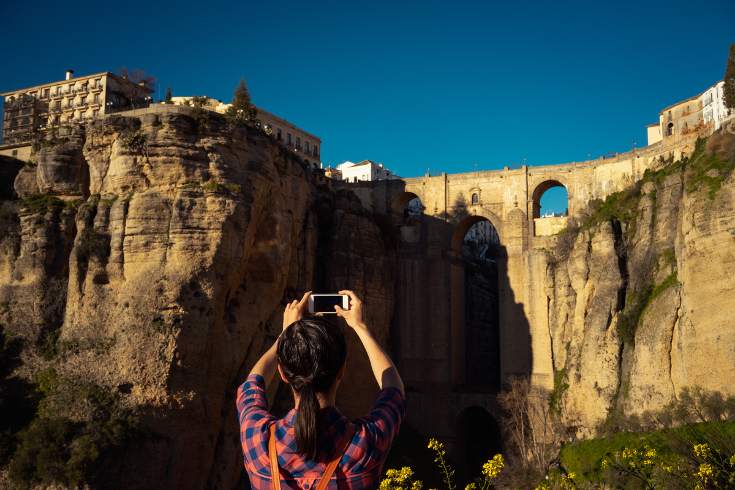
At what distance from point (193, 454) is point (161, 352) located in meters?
4.29

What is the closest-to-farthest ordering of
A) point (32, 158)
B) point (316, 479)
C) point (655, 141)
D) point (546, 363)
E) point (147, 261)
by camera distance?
point (316, 479), point (147, 261), point (32, 158), point (546, 363), point (655, 141)

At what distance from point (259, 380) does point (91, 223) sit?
26.8 metres

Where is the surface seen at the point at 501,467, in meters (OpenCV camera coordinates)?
(1.56, 2.58, 7.17)

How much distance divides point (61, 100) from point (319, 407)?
42613 mm

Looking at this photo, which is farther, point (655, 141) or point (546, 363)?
point (655, 141)

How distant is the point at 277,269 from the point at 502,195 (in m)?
17.8

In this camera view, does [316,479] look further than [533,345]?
No

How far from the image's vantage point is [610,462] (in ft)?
83.7

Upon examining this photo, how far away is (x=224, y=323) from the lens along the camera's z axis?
89.9 feet

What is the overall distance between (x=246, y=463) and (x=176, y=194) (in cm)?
2493

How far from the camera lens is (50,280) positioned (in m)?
27.1

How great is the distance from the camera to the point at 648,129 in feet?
153

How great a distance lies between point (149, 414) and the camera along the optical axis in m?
23.7

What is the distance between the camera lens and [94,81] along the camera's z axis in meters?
37.8

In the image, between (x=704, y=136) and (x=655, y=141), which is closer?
(x=704, y=136)

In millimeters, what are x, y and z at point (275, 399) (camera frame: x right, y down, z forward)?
(-4369, 7378, 29422)

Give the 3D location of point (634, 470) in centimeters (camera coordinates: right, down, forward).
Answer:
(372, 313, 859)

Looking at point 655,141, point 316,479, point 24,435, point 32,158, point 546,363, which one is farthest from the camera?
point 655,141

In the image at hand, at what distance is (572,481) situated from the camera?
7.41m

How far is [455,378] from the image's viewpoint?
4038 cm

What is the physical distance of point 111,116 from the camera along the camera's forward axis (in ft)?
91.7

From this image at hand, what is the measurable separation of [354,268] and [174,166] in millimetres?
13013
